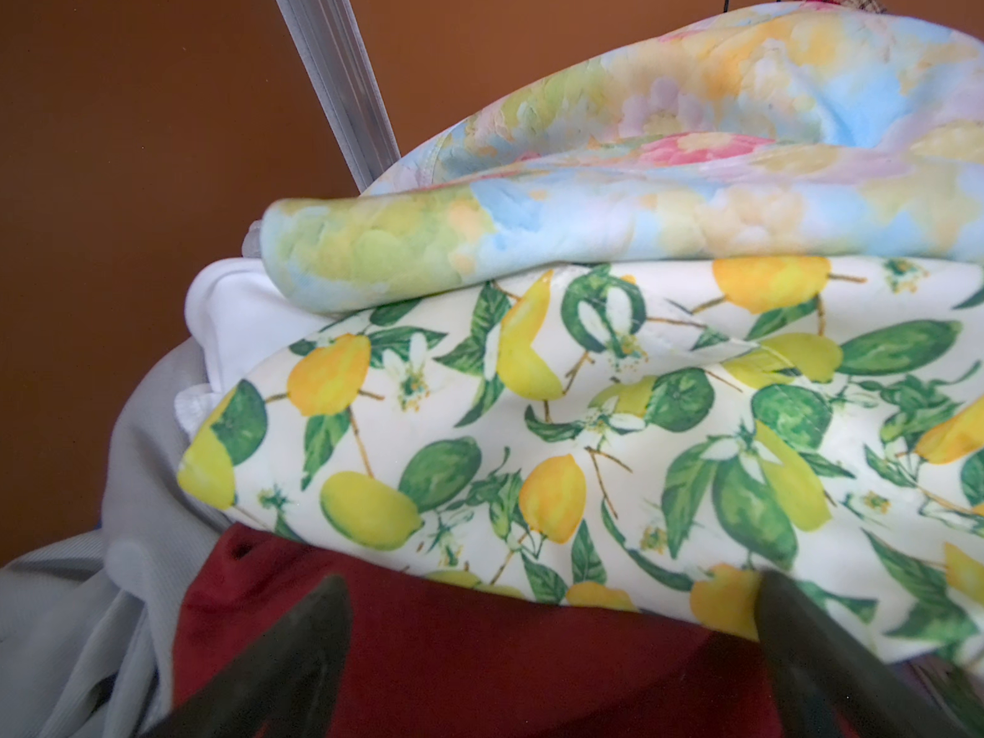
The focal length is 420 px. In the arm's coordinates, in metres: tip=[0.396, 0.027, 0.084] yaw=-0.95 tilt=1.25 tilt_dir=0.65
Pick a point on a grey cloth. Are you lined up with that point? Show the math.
Grey cloth: pixel (79, 610)
Where the gripper would land if lowered straight down: (561, 640)
Offset right in the picture ≈ -0.161 m
Offset up in the picture ≈ 0.014 m
Picture right, in the arm's axes = (cos(yaw), sin(yaw)) = (cos(-0.95), sin(-0.95)) = (0.582, -0.813)
Picture up, in the arm's axes = (-sin(yaw), cos(yaw)) = (0.813, 0.582)
Move = offset right · picture right + offset up · picture up = -0.161 · (0.582, -0.813) + 0.014 · (0.813, 0.582) = (-0.082, 0.139) m
Target = tip + move = (0.396, 0.027) + (-0.082, 0.139) = (0.314, 0.166) m
Length of the move = √((-0.082)² + 0.139²) = 0.161 m
Lined up (within 0.02 m)? 0.161 ≥ 0.02, so no
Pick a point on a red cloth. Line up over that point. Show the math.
Red cloth: pixel (463, 662)
Where the gripper would land if lowered straight down: (561, 640)
Offset right in the picture ≈ -0.027 m
Offset up in the picture ≈ -0.004 m
Picture right, in the arm's axes = (cos(yaw), sin(yaw)) = (cos(-0.95), sin(-0.95)) = (0.582, -0.813)
Picture up, in the arm's axes = (-sin(yaw), cos(yaw)) = (0.813, 0.582)
Move = offset right · picture right + offset up · picture up = -0.027 · (0.582, -0.813) + (-0.004) · (0.813, 0.582) = (-0.019, 0.020) m
Target = tip + move = (0.396, 0.027) + (-0.019, 0.020) = (0.377, 0.047) m
Length of the move = √((-0.019)² + 0.020²) = 0.028 m
Lined up already (within 0.02 m)? 0.028 ≥ 0.02, so no
